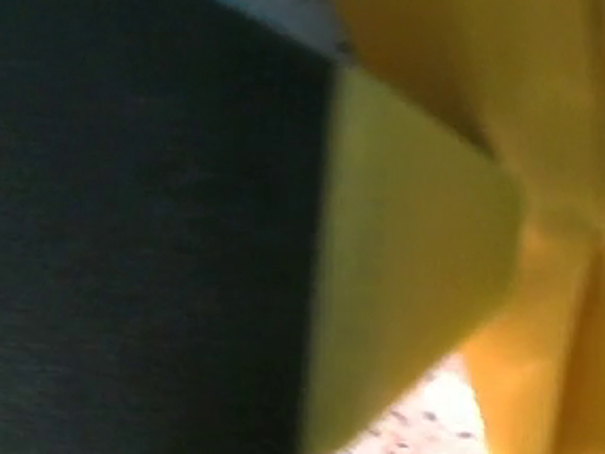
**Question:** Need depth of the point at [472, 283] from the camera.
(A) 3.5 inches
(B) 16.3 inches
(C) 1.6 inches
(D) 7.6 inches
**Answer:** A

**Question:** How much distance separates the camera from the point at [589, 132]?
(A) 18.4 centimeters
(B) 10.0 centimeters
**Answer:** B

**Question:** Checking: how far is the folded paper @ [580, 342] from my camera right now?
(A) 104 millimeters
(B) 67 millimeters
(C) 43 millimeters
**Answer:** A

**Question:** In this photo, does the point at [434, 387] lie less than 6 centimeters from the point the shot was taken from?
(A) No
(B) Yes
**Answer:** A

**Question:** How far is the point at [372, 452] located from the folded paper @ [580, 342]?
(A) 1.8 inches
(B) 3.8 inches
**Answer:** A

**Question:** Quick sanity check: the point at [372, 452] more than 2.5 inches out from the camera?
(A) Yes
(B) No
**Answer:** A

